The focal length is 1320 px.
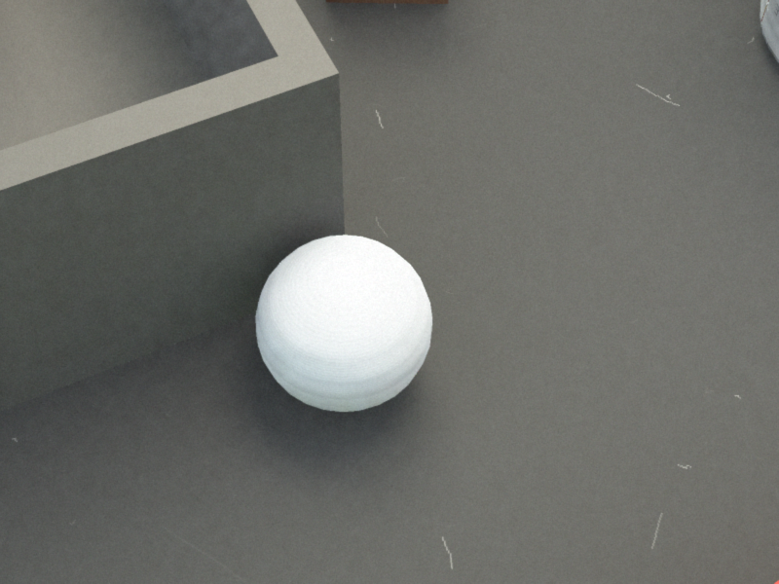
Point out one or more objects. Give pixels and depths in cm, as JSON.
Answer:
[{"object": "ball", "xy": [344, 323], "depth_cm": 27.8}]

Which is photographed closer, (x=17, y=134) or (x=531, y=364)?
(x=531, y=364)

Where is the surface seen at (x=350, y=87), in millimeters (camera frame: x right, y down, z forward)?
(-11, -56, 362)

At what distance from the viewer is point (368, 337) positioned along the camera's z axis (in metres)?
0.279

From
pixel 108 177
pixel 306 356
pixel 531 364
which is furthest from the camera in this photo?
pixel 531 364

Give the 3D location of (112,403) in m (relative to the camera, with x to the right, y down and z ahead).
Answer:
(-0.065, 0.026, 0.309)

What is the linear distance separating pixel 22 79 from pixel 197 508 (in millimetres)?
137

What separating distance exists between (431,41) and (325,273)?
0.377 feet

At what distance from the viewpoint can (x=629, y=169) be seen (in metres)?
0.348

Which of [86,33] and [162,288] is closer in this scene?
[162,288]

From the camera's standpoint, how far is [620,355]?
0.317m

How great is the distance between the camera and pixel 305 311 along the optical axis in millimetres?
280

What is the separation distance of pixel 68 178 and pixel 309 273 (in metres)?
0.056

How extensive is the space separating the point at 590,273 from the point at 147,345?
0.110m

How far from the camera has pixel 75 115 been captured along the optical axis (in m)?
0.352

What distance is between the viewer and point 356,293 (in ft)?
0.917

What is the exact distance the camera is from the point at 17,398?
307 millimetres

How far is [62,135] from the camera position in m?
0.256
